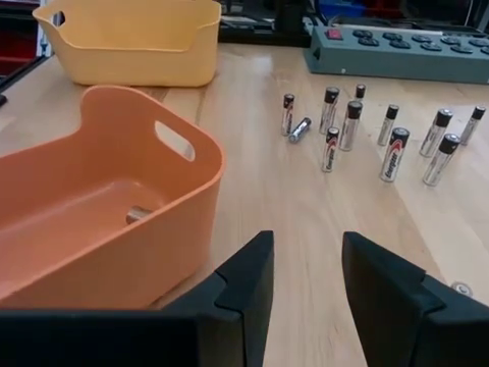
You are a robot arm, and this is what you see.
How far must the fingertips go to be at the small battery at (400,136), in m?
0.202 meters.

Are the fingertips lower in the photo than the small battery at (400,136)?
Yes.

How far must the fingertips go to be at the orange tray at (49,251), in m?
0.192 meters.

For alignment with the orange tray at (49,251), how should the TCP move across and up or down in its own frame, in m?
0.160 meters to the left and 0.059 meters down.

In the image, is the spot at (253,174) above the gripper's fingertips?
Yes.

